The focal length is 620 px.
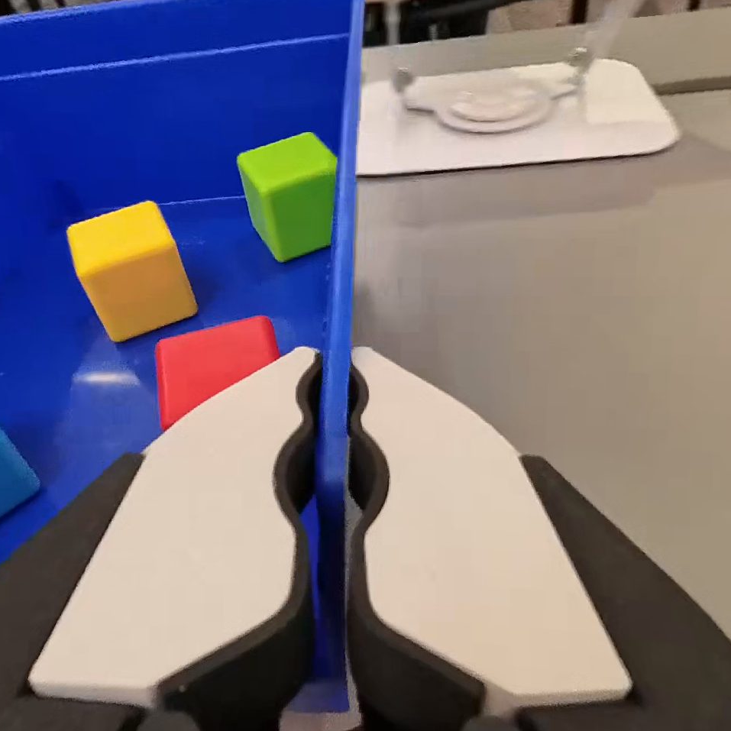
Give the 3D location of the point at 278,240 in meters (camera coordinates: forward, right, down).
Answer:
(0.297, -0.043, -0.059)

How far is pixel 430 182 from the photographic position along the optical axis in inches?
16.58

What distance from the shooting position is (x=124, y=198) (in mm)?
362

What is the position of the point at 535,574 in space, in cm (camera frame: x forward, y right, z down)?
(7.5, 2.1, 2.6)

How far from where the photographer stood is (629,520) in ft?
0.731

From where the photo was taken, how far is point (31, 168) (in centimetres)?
34.4

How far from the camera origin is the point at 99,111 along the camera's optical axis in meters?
0.329

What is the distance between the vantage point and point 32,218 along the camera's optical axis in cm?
34.1

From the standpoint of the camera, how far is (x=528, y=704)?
0.061m

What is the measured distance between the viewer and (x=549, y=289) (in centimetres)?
32.5

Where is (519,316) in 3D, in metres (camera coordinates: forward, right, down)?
(0.312, 0.076, -0.023)

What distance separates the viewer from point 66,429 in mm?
242
